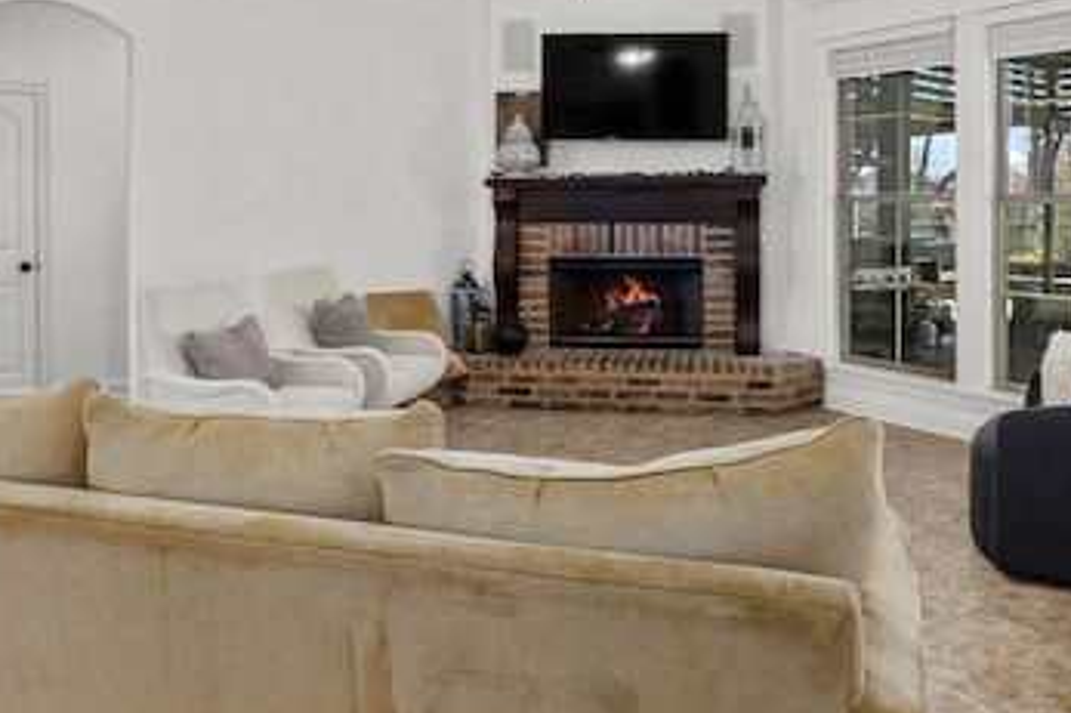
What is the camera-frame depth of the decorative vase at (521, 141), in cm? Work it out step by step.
Edges: (519, 113), (519, 175)
Real size parallel to the image plane: about 38.0 cm
Apparent size = 175 - 113 = 62 px
Focal length: about 980 px
Distance = focal length * real size / apparent size = 980 * 38.0 / 62 = 600.6 cm
